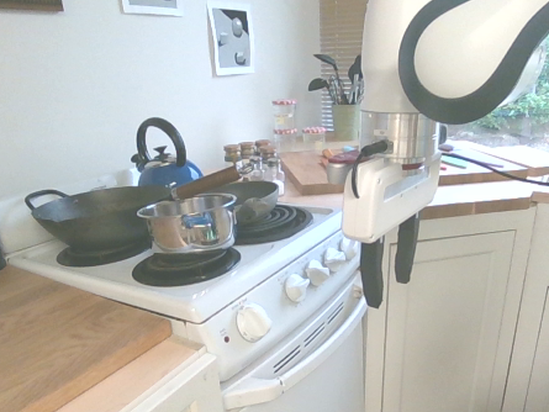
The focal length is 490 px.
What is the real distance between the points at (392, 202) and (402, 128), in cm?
7.8
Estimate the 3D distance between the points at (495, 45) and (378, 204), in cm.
18.1
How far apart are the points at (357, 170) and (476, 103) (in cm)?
12.8
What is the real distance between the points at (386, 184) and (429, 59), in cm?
15.0
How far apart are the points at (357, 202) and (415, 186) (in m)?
0.117
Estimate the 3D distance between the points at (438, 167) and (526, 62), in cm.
25.4
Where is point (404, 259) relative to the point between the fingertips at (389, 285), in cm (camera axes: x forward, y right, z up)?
2.1, 2.4, 3.3
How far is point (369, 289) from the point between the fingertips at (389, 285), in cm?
5.2
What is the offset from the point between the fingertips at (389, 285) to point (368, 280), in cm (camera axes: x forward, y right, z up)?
-4.6, -3.4, 0.9
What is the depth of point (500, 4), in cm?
35.5
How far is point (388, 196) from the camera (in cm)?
51.3
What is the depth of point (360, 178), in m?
0.483
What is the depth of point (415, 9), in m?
0.462
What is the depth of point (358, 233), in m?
0.502
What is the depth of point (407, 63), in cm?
40.7
